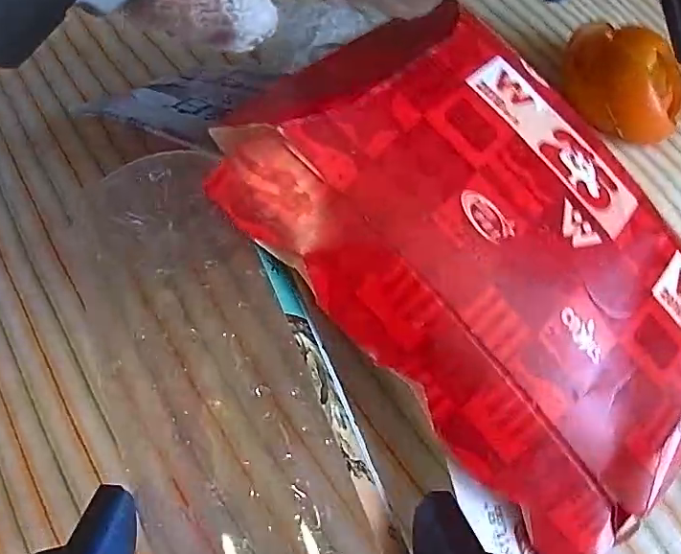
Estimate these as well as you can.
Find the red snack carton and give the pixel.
485,302

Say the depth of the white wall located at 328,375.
I don't see any white wall in this image.

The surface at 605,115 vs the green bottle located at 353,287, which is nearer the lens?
I'd need a view that shows the green bottle, and this one doesn't.

